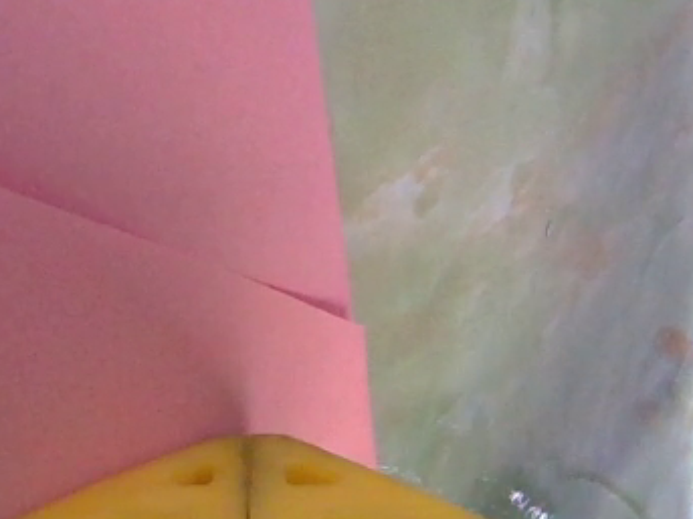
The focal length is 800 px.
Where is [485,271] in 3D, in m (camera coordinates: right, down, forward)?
(0.023, 0.002, 0.137)

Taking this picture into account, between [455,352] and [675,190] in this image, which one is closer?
[455,352]

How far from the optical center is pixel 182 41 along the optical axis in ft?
0.228

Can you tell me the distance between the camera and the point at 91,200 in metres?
0.067

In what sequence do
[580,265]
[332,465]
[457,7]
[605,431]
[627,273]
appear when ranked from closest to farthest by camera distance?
[332,465]
[457,7]
[580,265]
[627,273]
[605,431]

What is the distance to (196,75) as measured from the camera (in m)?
0.072

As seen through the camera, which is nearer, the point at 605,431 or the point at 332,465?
the point at 332,465

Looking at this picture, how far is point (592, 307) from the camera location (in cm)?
18.6

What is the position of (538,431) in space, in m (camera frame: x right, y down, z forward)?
(0.040, 0.036, 0.181)

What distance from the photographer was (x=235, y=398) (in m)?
0.090

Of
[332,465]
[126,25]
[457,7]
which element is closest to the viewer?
[126,25]

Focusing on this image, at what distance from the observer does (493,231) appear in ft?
0.441

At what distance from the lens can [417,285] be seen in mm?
119

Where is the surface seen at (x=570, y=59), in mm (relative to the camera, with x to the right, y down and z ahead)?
(38, -34, 139)

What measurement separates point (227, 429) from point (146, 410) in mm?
14

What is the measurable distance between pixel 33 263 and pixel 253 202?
1.04 inches

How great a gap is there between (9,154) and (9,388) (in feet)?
0.068

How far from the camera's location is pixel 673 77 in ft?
0.611

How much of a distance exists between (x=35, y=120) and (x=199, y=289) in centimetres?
2.7

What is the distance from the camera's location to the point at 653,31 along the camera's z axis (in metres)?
0.167

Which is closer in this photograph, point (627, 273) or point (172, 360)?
point (172, 360)

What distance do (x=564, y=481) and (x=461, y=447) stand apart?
0.067 metres

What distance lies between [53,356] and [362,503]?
0.103 feet
